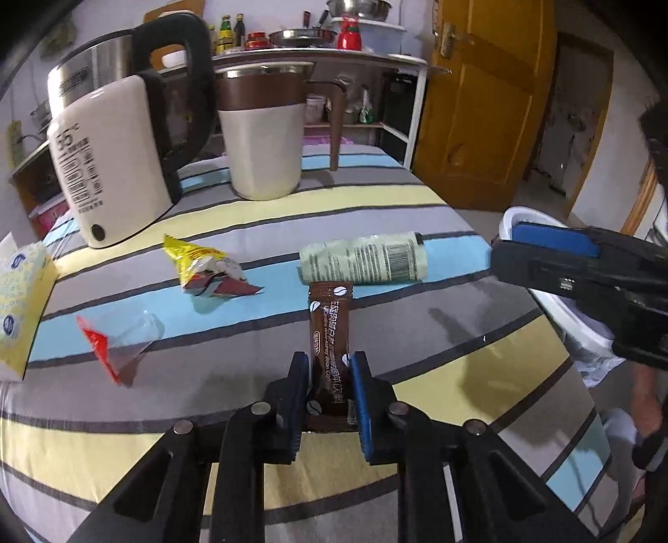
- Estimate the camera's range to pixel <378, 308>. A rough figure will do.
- It's roughly 16 centimeters from the lens.
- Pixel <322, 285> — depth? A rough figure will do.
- I'd estimate 15 centimeters.
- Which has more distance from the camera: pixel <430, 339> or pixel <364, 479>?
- That would be pixel <430, 339>.
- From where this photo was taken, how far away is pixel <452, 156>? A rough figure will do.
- It's 103 centimeters away.
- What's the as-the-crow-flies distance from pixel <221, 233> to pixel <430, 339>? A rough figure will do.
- Just about 18 centimeters.
